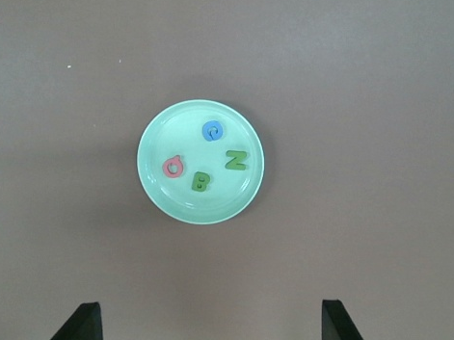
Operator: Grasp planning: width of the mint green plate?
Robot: ~198 millimetres
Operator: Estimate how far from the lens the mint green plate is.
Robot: ~601 millimetres
